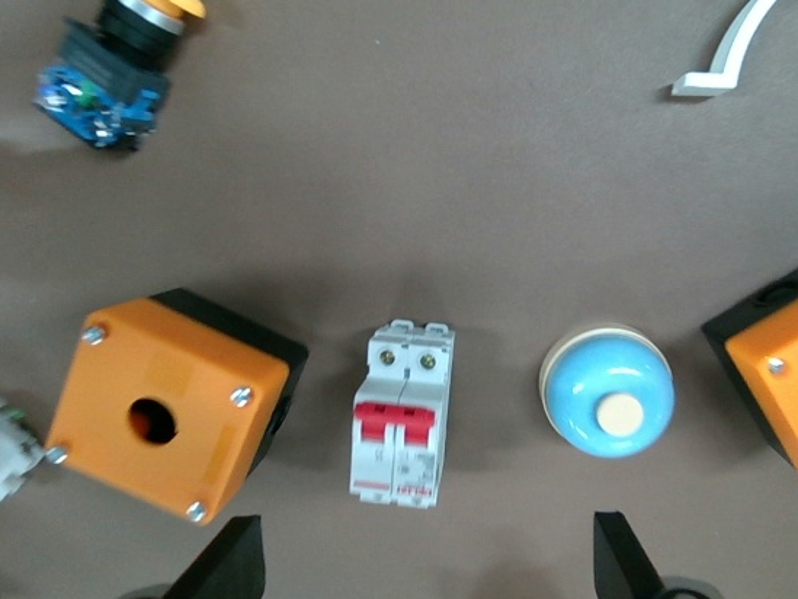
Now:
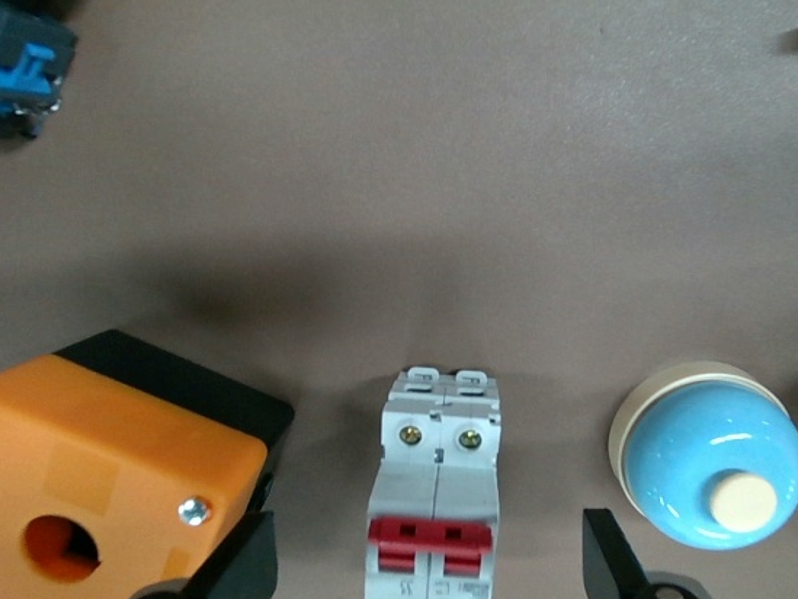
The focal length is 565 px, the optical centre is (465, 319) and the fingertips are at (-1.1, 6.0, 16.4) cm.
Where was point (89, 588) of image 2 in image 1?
[167, 450]
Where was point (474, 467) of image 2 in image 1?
[431, 381]
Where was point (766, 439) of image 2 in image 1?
[640, 372]
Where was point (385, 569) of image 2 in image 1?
[365, 440]
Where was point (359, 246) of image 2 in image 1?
[359, 231]
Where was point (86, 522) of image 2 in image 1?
[170, 403]
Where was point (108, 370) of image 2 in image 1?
[184, 310]
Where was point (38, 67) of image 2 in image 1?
[147, 104]
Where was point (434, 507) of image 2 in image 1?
[399, 398]
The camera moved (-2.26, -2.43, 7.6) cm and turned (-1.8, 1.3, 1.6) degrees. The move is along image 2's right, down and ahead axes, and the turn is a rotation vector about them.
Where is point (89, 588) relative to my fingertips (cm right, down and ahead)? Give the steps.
In image 1: (167, 450)
Lens distortion: small
Corrected for the turn = (167, 450) rotated by (1.8, -1.3, -1.6) degrees = (156, 441)
Parallax in y = 441 - 588 = -147 px
Pixels from centre = 441 - 319 = 122 px
Depth = (focal length × move down - pixels from centre × move ahead) / parallax = (565 × (-2.43) - 122 × 7.6) / (-147) = (-1372.95 - 927.2) / (-147) = -2300.15 / (-147) = 15.6 cm
Right of the camera = (x - centre x) × depth / focal length = (89 - 465) × 15.6 / 565 = -10.4 cm
Down from the camera = (y - centre y) × depth / focal length = (588 - 319) × 15.6 / 565 = 7.4 cm
From the fingertips = (right, down, depth) - fingertips = (-10.4, 7.4, 15.6) - (-1.1, 6.0, 16.4) = (-9.3, 1.4, -0.8) cm
Between the fingers? no
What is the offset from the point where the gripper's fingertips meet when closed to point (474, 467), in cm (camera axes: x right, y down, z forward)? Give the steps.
In image 1: (431, 381)
Lens distortion: small
Corrected for the turn = (431, 381) rotated by (1.8, -1.3, -1.6) degrees = (420, 364)
Parallax in y = 364 - 467 = -103 px
Pixels from centre = 364 - 319 = 45 px
Depth = (focal length × move down - pixels from centre × move ahead) / parallax = (565 × (-2.43) - 45 × 7.6) / (-103) = (-1372.95 - 342) / (-103) = -1714.95 / (-103) = 16.7 cm
Right of the camera = (x - centre x) × depth / focal length = (474 - 465) × 16.7 / 565 = 0.3 cm
Down from the camera = (y - centre y) × depth / focal length = (467 - 319) × 16.7 / 565 = 4.4 cm
From the fingertips = (right, down, depth) - fingertips = (0.3, 4.4, 16.7) - (-1.1, 6.0, 16.4) = (1.4, -1.6, 0.3) cm
Between the fingers? maybe
